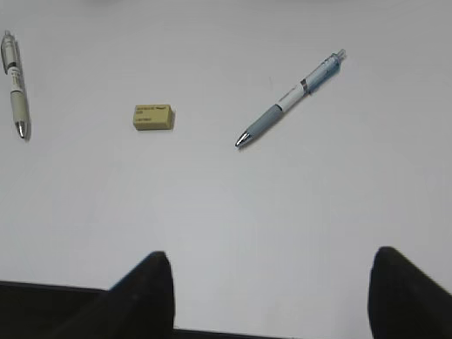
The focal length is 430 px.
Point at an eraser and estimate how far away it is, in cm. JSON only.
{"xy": [154, 118], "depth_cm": 38.5}
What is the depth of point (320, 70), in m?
0.40
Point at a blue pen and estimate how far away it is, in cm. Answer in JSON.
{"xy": [292, 98], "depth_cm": 38.9}
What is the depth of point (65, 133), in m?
0.40
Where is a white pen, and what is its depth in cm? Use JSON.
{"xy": [16, 87], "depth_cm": 41.3}
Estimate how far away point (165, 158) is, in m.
0.38
